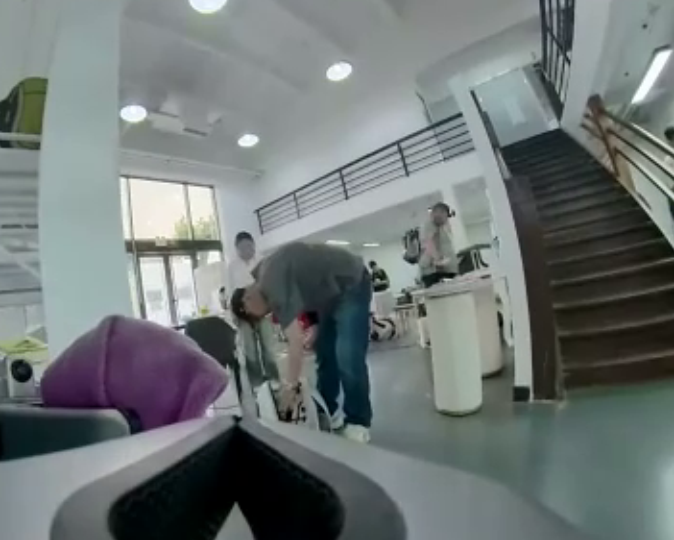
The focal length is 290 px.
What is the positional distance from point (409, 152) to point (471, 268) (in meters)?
3.189

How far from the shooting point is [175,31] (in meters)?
3.516

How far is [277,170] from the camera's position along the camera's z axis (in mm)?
7868

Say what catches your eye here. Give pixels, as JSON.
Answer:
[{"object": "cloth", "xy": [131, 366]}]

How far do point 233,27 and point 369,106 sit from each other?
346.2 centimetres

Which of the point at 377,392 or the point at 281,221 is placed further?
the point at 281,221

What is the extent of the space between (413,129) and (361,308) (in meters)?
5.556

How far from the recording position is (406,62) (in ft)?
18.859

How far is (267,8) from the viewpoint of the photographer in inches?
150.00

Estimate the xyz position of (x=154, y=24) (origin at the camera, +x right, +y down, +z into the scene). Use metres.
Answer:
(-2.559, -4.047, 3.205)

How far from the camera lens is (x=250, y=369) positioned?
2.655 meters

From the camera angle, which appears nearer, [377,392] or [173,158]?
[377,392]

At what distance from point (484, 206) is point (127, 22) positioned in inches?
293.03

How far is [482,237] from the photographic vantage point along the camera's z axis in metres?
6.439

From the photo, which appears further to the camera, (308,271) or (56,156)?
(308,271)

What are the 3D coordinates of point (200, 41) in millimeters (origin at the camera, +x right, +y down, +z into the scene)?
(-2053, -4034, 3902)

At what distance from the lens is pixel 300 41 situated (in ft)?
15.400

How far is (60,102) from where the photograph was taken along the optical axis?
573 mm
